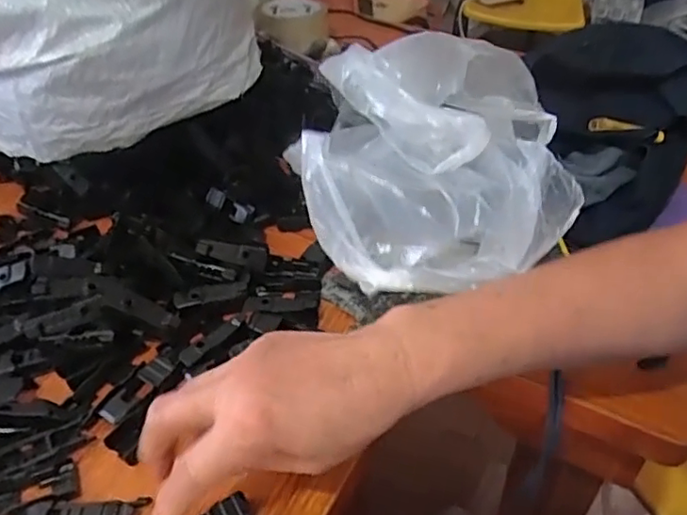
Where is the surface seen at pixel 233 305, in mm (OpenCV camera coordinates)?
(-83, 37, 480)

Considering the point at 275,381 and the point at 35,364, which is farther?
the point at 35,364

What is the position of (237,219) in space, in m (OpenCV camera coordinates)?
(-0.092, -0.034, 0.549)

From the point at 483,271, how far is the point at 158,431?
0.654 feet

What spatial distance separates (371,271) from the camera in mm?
344

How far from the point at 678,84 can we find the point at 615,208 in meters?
0.177

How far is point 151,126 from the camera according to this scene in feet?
1.666

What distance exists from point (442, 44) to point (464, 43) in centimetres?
2.0

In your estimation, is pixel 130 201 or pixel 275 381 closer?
pixel 275 381

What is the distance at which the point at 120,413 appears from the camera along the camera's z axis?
41.4 centimetres

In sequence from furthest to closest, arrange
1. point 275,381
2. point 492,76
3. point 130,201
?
point 130,201 → point 492,76 → point 275,381

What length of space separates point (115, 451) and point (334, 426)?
174 millimetres

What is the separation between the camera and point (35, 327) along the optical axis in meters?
0.442

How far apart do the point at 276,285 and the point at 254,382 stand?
185 millimetres

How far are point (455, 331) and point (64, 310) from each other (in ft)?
0.928

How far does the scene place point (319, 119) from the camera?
62.0cm

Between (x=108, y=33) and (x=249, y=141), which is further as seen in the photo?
(x=249, y=141)

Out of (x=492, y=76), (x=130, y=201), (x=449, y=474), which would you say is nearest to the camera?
(x=492, y=76)

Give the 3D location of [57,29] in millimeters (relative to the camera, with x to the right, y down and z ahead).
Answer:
(-196, -159, 440)

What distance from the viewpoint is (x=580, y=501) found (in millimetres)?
567

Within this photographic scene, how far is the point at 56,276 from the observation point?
0.473m

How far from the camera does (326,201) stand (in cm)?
35.1

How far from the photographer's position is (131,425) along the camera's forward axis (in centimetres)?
41.2
